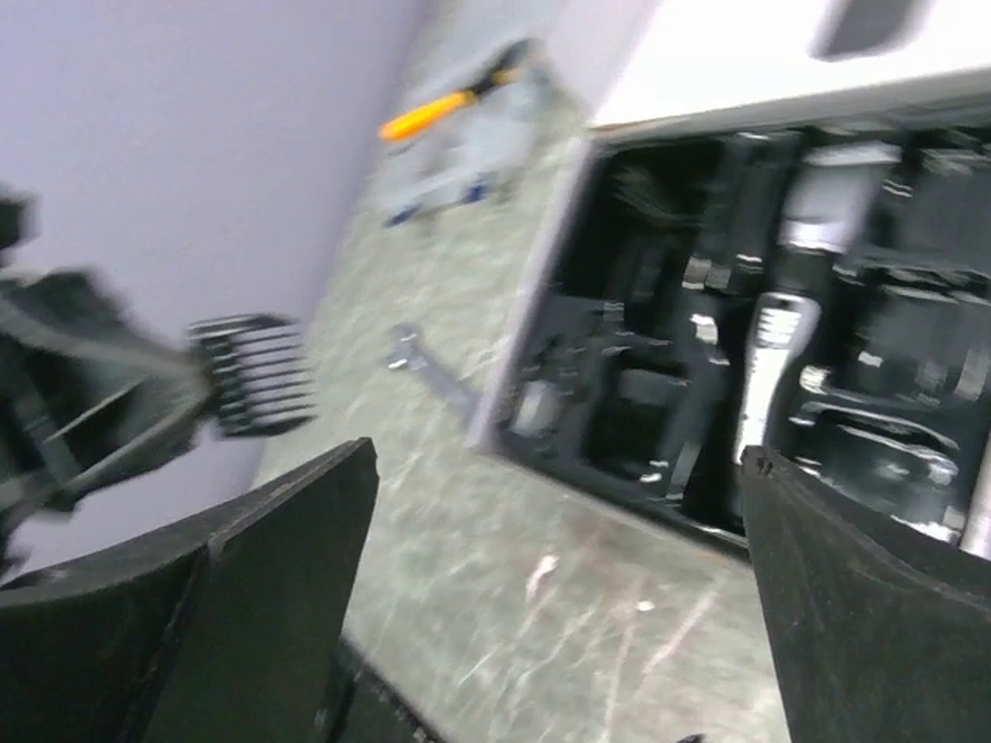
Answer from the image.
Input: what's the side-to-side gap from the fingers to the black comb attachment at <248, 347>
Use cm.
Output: 12.9 left
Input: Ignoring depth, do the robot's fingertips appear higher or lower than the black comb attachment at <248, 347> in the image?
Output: lower
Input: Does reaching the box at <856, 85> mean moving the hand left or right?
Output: right
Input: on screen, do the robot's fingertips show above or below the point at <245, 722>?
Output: above
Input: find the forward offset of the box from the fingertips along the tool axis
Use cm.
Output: 19.8
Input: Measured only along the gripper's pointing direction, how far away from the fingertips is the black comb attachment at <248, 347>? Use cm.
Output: 10.1
